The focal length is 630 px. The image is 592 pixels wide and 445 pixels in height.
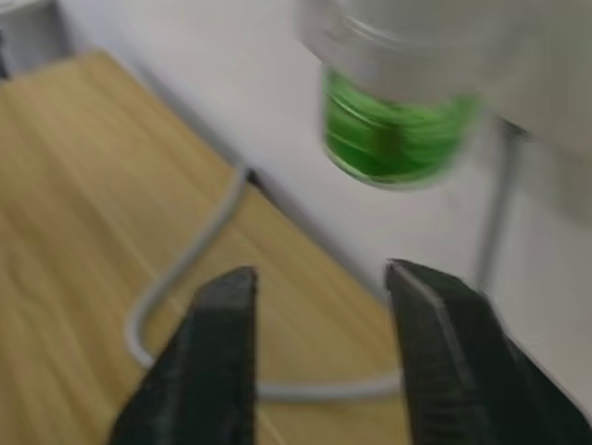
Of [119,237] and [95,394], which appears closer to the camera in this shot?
[95,394]

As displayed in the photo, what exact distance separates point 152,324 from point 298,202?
0.134 meters

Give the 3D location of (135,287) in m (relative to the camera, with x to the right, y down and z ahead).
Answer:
(-0.103, 0.042, 0.394)

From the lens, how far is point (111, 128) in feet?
1.735

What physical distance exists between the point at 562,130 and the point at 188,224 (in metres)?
0.285

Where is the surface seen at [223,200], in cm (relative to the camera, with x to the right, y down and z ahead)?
(-5.3, -1.4, 45.1)

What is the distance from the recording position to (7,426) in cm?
32.3

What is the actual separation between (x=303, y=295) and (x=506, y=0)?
26.6 centimetres

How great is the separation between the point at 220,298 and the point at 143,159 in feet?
1.407

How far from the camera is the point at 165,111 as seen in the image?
55.1 centimetres

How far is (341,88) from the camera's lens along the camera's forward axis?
17.1 centimetres

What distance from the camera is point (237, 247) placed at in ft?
1.369

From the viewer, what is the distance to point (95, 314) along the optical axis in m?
0.378

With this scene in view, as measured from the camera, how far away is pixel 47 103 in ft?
1.863

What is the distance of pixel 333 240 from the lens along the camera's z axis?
41.7 centimetres

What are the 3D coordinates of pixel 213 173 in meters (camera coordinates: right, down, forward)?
(-0.064, -0.036, 0.478)

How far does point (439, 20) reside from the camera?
0.449 feet

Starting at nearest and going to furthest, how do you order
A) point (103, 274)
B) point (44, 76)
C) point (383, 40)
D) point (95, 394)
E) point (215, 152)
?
point (383, 40) < point (95, 394) < point (103, 274) < point (215, 152) < point (44, 76)

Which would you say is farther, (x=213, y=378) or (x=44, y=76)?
(x=44, y=76)

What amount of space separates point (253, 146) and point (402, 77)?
32.1 cm

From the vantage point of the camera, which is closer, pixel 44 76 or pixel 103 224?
pixel 103 224

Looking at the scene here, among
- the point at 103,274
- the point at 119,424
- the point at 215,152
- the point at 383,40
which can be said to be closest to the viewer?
the point at 119,424
